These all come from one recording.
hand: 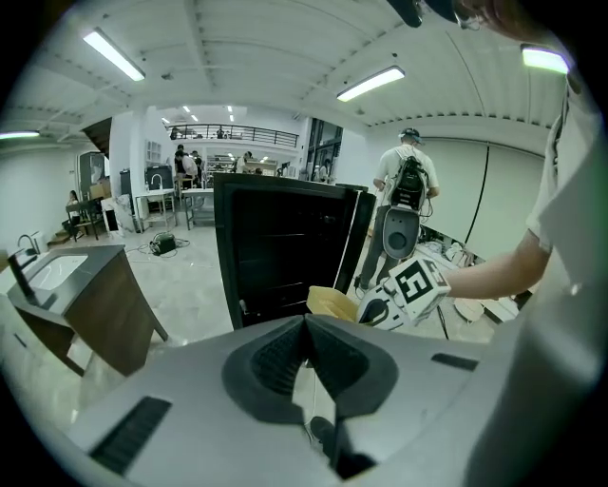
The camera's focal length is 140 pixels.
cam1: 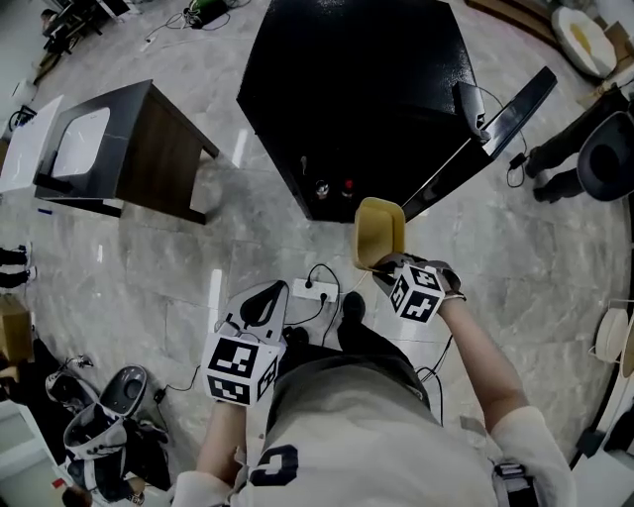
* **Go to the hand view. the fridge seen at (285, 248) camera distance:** 0.48 m
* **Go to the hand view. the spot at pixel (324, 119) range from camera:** 2.65 m
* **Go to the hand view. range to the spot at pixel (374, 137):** 2.89 m
